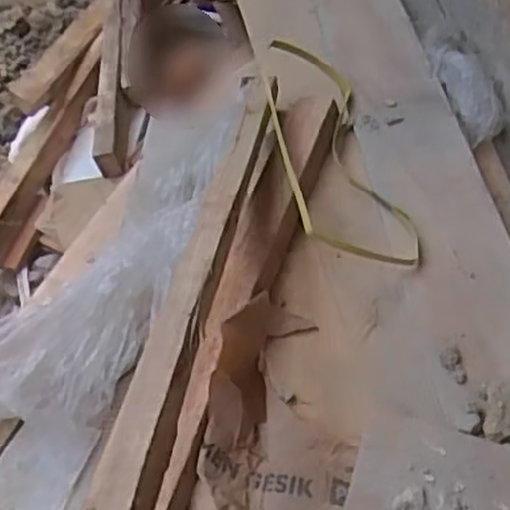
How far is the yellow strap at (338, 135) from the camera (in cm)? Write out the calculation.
Opposite edges: (272, 39), (374, 261)
Real size ≈ 31.7 cm
Apparent size = sqrt((374 - 272)^2 + (261 - 39)^2) = 244 px
Focal length ≈ 760 px
Distance = focal length * real size / apparent size = 760 * 31.7 / 244 = 98.7 cm
